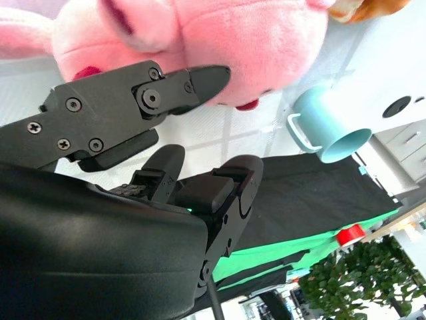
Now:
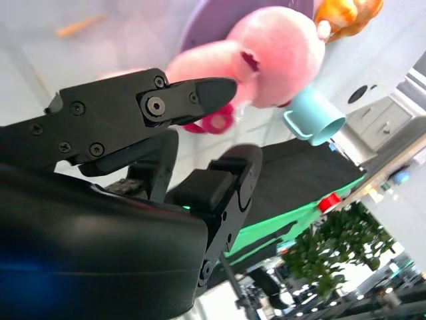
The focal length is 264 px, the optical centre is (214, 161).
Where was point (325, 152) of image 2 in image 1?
[352, 175]
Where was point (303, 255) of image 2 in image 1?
[321, 284]
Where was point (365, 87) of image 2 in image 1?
[408, 98]
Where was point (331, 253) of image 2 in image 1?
[354, 287]
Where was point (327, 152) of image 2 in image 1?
[355, 175]
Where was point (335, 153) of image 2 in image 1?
[366, 178]
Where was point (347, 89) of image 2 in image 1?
[382, 97]
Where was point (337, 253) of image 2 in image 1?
[361, 288]
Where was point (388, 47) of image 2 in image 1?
out of view
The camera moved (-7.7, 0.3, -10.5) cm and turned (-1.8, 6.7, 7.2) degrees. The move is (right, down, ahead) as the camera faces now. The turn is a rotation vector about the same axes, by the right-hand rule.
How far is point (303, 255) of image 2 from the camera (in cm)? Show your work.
Match in image 1: (321, 284)
Lens distortion: small
Corrected for the turn = (321, 284) rotated by (1.8, -6.7, -7.2) degrees = (299, 258)
Shift in x = 299 - 303 = -4 px, too small to triangulate
Depth ~ 411.3 cm
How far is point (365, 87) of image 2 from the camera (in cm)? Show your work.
Match in image 1: (408, 98)
Lens distortion: small
Corrected for the turn = (408, 98) rotated by (1.8, -6.7, -7.2) degrees = (357, 74)
Shift in y = 74 - 87 = -13 px
Pixels from centre = 74 - 161 = -87 px
Depth = (focal length * move down - pixels from centre * move ahead) / shift = (264 * 0.3 - (-87) * (-10.5)) / (-13) = (79.2 - 913.5) / (-13) = -834.3 / (-13) = 64.2 cm
